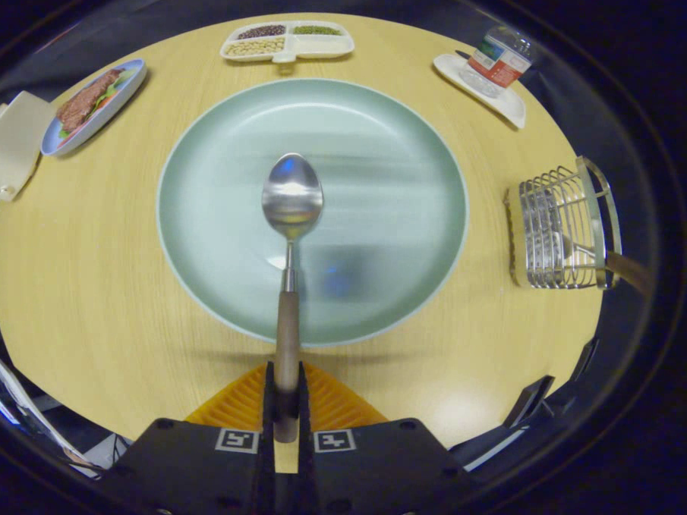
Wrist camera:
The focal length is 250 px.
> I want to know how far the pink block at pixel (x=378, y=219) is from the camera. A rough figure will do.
Can't see any pink block.
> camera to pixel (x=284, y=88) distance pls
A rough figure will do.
Around 5 in.
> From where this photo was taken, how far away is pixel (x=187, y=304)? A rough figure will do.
Around 5 in.
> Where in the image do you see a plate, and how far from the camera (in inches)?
(x=410, y=171), 7 in
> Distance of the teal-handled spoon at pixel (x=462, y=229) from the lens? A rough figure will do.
Not visible.
